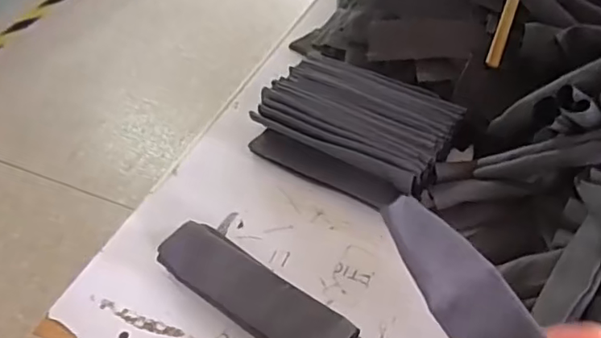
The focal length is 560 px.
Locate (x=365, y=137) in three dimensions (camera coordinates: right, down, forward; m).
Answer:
(0.067, -0.030, 0.557)

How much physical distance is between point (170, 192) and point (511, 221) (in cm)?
33.3

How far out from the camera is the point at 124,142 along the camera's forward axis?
1.778 m

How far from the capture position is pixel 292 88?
0.609 metres

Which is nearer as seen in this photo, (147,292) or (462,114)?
(147,292)

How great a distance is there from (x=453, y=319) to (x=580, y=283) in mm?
159

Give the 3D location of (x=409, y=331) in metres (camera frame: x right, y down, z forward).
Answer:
(0.093, 0.137, 0.453)

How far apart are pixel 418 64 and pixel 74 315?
41.8cm

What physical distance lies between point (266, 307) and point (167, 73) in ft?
5.498

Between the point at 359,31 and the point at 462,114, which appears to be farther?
the point at 359,31

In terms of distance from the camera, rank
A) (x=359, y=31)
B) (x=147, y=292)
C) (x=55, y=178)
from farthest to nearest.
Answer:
(x=55, y=178), (x=359, y=31), (x=147, y=292)

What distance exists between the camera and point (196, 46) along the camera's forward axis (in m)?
2.142

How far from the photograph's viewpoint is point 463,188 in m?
0.514

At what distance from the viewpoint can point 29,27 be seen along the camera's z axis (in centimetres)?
228.6

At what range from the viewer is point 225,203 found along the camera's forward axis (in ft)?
1.845

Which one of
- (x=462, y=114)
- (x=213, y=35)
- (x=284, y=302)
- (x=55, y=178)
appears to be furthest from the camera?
(x=213, y=35)

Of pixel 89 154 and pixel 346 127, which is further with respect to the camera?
pixel 89 154

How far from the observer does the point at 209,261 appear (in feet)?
1.575

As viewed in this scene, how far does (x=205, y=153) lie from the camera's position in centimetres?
60.3

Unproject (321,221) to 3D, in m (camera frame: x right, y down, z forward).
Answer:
(0.022, 0.052, 0.539)

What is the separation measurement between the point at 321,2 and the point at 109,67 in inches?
54.21

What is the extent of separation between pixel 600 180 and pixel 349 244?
22.2cm

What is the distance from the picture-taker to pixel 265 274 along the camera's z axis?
0.457 m
